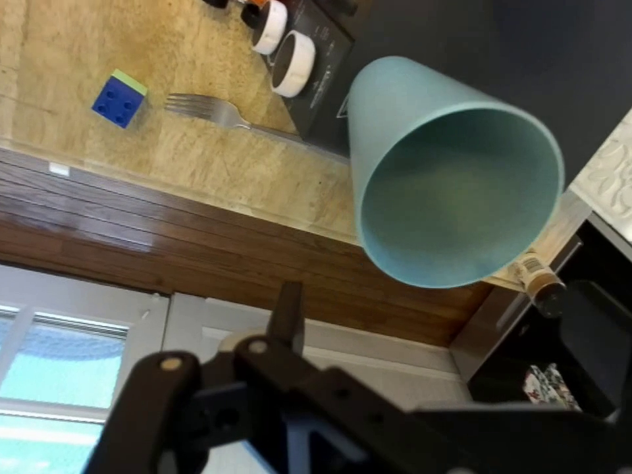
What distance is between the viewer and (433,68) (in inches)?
11.66

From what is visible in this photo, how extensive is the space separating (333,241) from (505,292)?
2.716 ft

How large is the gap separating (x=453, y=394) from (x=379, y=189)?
2082mm

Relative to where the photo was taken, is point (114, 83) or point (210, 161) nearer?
point (114, 83)

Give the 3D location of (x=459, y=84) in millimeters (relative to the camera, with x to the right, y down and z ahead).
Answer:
(63, -67, 208)

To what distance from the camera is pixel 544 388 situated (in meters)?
1.682

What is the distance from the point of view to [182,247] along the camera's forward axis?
68.48 inches

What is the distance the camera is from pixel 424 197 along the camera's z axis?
0.267m

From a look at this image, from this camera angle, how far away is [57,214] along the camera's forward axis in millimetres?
1599

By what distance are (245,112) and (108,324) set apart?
1.362 m

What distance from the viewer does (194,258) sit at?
69.87 inches

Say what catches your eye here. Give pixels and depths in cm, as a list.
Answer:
- single cup (407, 98): 20.4 cm

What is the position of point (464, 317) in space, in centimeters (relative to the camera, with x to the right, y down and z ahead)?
(69.0, 37.5, 220.1)

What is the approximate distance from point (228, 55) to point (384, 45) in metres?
0.239

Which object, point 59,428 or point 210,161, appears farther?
point 59,428

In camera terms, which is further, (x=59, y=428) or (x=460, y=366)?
(x=460, y=366)

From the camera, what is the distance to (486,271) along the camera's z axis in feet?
0.738

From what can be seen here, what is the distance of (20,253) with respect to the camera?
5.474 feet
